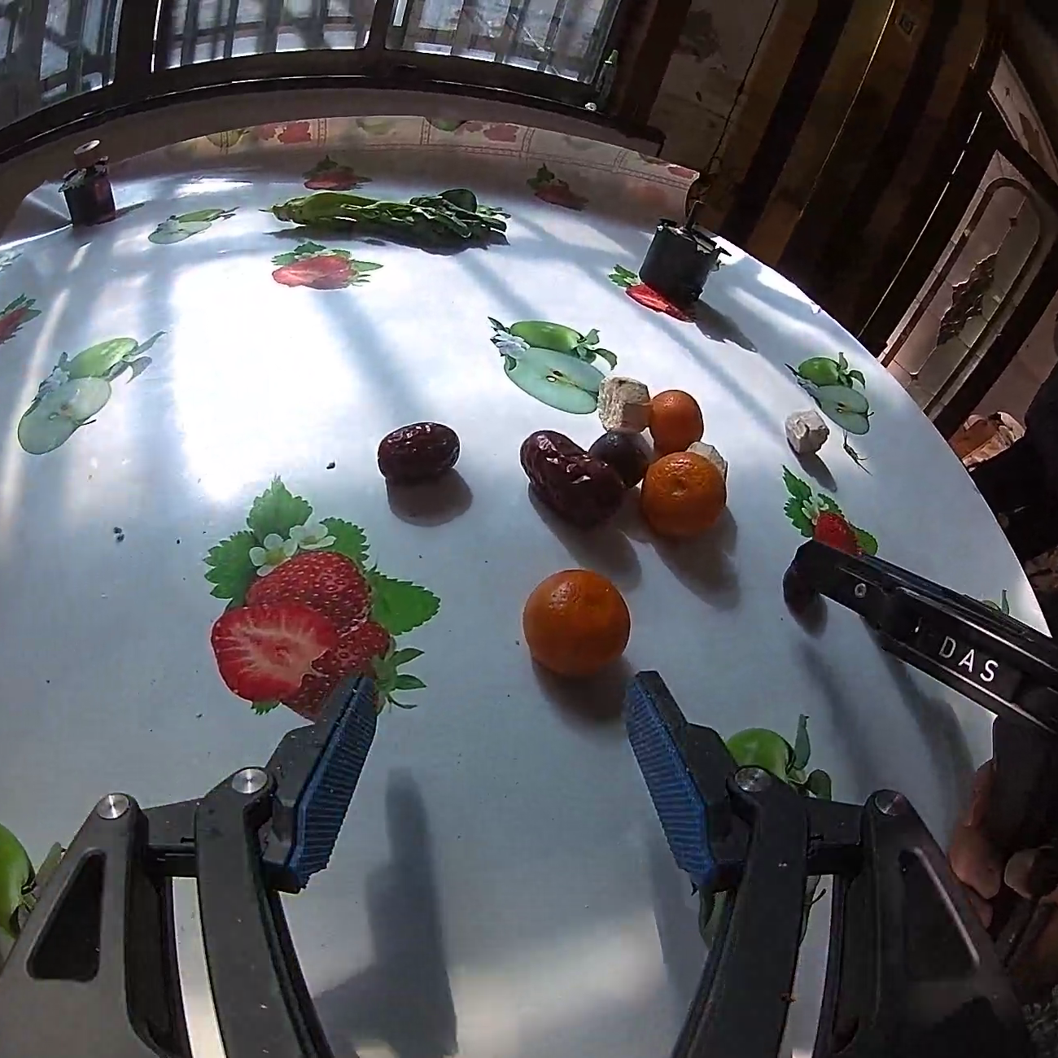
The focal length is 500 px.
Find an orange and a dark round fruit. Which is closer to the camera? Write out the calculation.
Orange: pixel (574, 615), depth ≈ 14.2 cm
Dark round fruit: pixel (623, 449), depth ≈ 19.5 cm
Compare the depths: 14.2 < 19.5
Closer: orange
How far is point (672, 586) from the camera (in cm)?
18.8
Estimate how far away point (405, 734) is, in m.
0.14
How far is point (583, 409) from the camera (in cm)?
24.0
